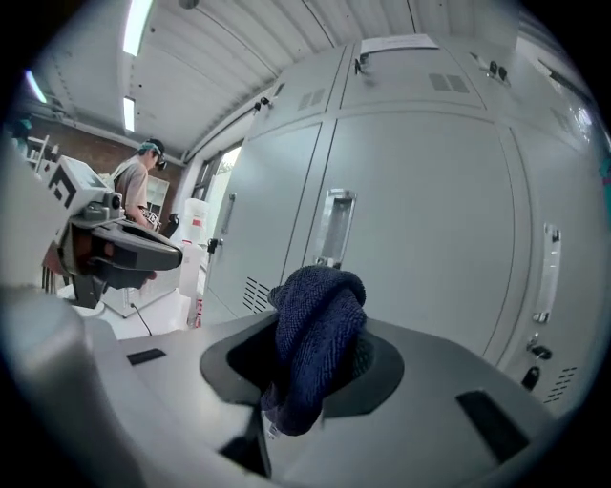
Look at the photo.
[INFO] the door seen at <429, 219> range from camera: 0.132m
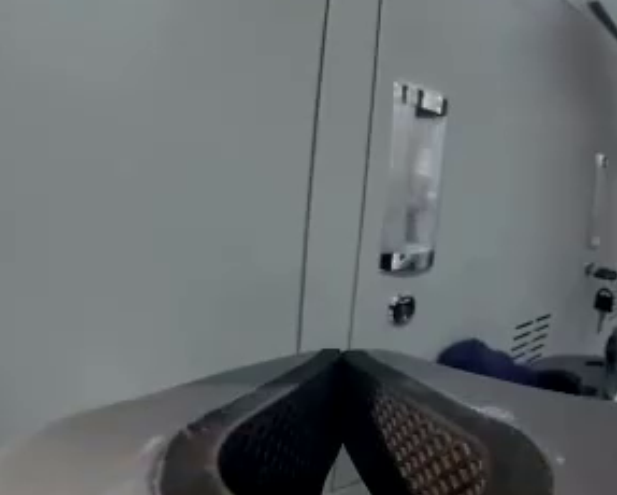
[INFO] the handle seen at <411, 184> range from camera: 0.180m
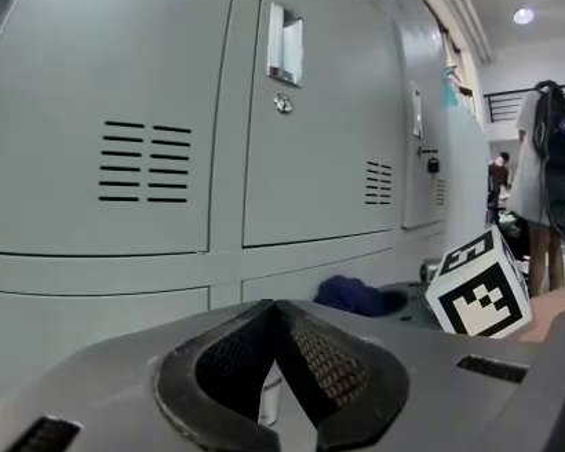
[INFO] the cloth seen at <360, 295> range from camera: 0.226m
